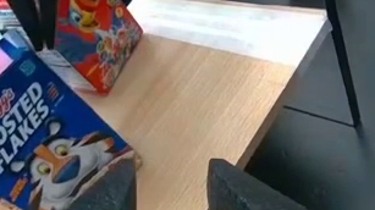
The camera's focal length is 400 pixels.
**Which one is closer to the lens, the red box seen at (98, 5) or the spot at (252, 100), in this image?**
The closer one is the spot at (252, 100).

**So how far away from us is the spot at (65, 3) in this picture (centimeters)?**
Somewhere near 28.0 centimeters.

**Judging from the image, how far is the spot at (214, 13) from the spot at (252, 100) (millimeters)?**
Close to 98 millimeters.

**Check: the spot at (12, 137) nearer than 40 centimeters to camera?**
yes

